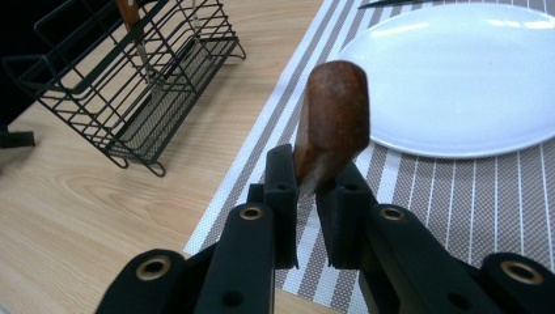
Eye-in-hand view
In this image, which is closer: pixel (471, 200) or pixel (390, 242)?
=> pixel (390, 242)
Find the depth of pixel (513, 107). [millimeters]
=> 220 mm
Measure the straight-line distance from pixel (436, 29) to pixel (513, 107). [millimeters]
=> 125 mm
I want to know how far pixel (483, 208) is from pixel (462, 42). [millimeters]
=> 180 mm
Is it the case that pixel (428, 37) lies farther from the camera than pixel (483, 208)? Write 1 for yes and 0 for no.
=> 1
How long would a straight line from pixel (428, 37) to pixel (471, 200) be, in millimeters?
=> 191 mm
